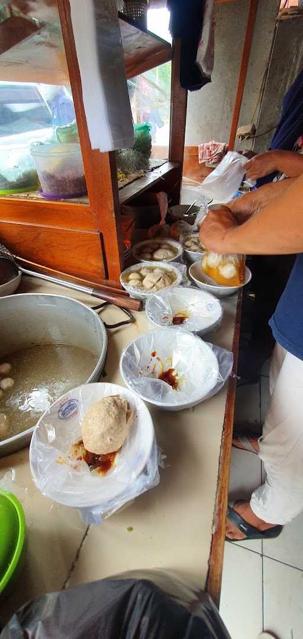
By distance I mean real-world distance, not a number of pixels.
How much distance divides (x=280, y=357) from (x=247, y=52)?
3899 millimetres

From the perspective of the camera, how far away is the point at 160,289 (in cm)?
100

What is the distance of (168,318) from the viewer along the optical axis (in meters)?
0.91

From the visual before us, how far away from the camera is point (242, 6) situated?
307 centimetres

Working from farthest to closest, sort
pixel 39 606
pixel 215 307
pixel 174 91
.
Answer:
pixel 174 91
pixel 215 307
pixel 39 606

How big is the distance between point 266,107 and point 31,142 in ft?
12.0

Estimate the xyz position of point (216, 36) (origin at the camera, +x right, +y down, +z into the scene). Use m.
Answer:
(0.75, -3.26, 3.25)

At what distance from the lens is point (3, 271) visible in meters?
1.08

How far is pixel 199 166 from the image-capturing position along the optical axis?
3836mm

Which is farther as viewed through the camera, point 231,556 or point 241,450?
point 241,450

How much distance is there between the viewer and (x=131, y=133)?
0.81 m

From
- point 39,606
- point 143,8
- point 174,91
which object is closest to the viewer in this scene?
point 39,606

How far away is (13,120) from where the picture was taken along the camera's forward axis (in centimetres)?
98

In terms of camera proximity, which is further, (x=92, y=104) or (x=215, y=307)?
(x=215, y=307)

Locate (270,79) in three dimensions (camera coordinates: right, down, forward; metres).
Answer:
(1.39, -2.81, 3.30)

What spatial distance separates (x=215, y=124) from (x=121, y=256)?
3635 millimetres

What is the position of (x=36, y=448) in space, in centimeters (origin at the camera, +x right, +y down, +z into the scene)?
(-22, 25, 54)

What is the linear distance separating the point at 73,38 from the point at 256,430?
1.72 m

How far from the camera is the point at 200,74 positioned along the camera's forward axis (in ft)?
4.32

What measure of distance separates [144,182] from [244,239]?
792 millimetres

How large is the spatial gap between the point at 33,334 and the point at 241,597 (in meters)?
1.25

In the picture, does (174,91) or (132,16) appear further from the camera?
(174,91)

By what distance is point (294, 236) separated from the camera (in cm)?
51
